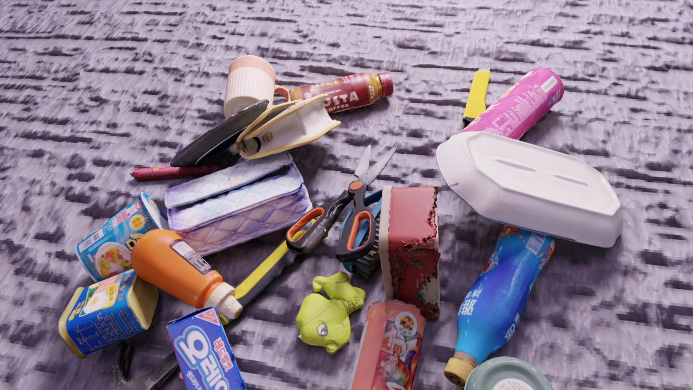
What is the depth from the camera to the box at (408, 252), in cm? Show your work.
Edges: (429, 186), (427, 318)
Physical span across the line of sight ≈ 15.0 cm
Span in the image = √((429 − 427)² + (318 − 186)²) = 132 px
Focal length ≈ 500 px
Distance = focal length × physical span ÷ span in the image = 500 × 15.0 ÷ 132 = 56.8 cm
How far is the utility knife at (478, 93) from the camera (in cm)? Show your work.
Edges: (482, 68), (467, 124)
Physical span across the line of sight ≈ 9.9 cm
Span in the image = √((482 − 467)² + (124 − 68)²) = 58 px
Distance = focal length × physical span ÷ span in the image = 500 × 9.9 ÷ 58 = 85.3 cm
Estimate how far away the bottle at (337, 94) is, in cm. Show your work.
Edges: (291, 99), (391, 76)
Physical span across the line of sight ≈ 17.7 cm
Span in the image = √((391 − 291)² + (99 − 76)²) = 103 px
Distance = focal length × physical span ÷ span in the image = 500 × 17.7 ÷ 103 = 85.9 cm
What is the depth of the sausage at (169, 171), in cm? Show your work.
Edges: (131, 174), (218, 168)
Physical span across the line of sight ≈ 14.2 cm
Span in the image = √((218 − 131)² + (174 − 168)²) = 87 px
Distance = focal length × physical span ÷ span in the image = 500 × 14.2 ÷ 87 = 81.6 cm
